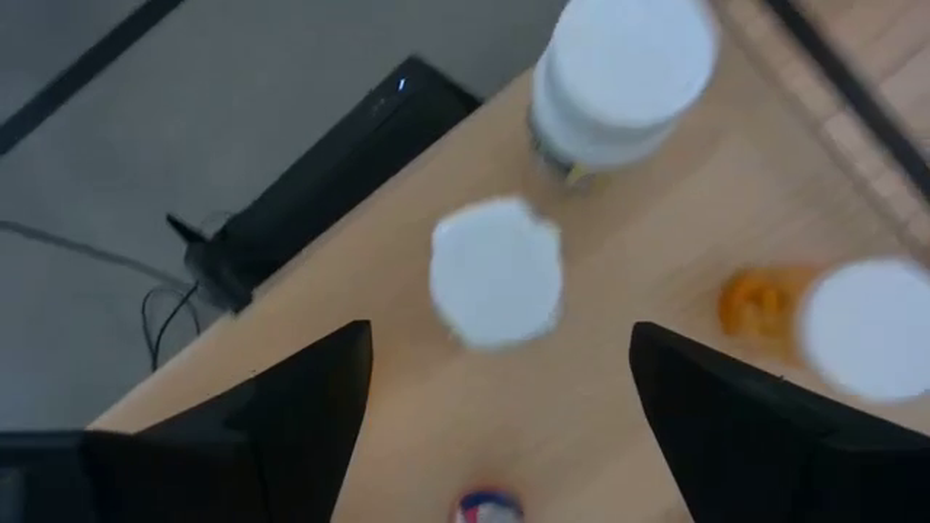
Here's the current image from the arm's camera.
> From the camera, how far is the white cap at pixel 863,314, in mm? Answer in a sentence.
From where the picture was taken, the white cap at pixel 863,314 is about 146 mm away.
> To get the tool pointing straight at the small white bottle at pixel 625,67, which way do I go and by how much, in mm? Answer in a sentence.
The in-plane displacement between the gripper axis and the small white bottle at pixel 625,67 amounts to 32 mm right and 63 mm up.
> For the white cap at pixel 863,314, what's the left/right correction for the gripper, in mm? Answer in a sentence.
The side-to-side move that centers the gripper on the white cap at pixel 863,314 is 114 mm right.
